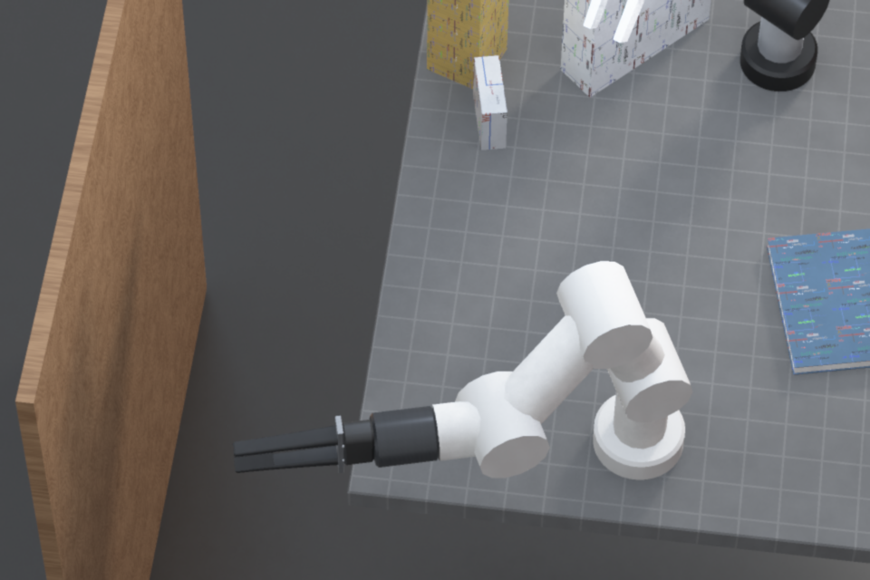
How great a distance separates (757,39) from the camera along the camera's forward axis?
4.12 m

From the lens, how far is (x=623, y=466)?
12.431 feet

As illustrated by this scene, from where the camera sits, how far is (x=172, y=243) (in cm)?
462.5

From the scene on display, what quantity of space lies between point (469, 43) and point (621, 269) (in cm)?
54.2

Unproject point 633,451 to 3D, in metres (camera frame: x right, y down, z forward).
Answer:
(0.219, 0.178, 3.790)

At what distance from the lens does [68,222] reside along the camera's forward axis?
3.84 meters

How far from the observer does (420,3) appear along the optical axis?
5.32 metres

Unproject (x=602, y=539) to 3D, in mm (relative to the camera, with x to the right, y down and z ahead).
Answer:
(233, 347, 4788)

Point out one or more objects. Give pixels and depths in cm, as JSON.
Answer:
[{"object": "box", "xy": [489, 102], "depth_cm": 401.5}]

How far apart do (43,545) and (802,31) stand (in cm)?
106.6

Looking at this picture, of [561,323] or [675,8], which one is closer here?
[561,323]

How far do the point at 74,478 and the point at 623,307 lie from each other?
802 mm

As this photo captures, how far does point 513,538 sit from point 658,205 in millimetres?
899

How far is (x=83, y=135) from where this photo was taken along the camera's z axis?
3.91 meters

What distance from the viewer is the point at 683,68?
162.82 inches

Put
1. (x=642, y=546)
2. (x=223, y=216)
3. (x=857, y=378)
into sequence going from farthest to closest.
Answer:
(x=223, y=216) > (x=642, y=546) > (x=857, y=378)

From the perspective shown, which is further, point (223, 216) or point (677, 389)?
point (223, 216)

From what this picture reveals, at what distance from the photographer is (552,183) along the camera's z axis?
4.04 m
